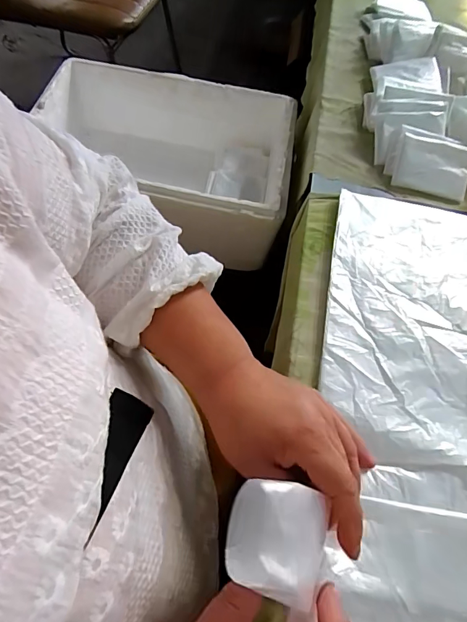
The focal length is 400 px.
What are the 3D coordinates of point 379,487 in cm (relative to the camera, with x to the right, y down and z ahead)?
(11.3, 13.7, 36.7)

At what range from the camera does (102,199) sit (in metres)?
0.318

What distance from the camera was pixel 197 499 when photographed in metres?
0.400

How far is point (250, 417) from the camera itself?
1.042 ft

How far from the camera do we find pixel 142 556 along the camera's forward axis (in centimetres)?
27.9

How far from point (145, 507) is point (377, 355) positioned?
0.245m

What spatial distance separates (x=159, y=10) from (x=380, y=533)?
1355 mm

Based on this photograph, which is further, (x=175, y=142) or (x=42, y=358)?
(x=175, y=142)

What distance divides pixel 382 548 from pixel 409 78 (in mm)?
565

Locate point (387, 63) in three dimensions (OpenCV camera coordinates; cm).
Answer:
(23.1, -37.7, 59.2)

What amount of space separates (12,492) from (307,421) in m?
0.201

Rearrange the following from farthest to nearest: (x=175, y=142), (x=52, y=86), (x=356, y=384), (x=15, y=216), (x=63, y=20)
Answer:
1. (x=63, y=20)
2. (x=175, y=142)
3. (x=52, y=86)
4. (x=356, y=384)
5. (x=15, y=216)

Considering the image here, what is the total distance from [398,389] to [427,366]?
3.8cm

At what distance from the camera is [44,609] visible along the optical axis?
0.189m

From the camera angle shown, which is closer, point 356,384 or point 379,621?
point 379,621

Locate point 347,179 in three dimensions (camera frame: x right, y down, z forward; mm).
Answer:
(139, -167, 503)

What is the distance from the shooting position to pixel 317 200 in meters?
0.489

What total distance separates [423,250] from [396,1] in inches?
20.07

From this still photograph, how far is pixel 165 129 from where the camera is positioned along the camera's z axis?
2.364 ft

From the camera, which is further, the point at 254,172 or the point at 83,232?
the point at 254,172

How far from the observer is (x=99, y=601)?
0.238 meters

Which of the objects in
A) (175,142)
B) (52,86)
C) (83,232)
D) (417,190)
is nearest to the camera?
(83,232)

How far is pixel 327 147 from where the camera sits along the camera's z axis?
0.529 metres
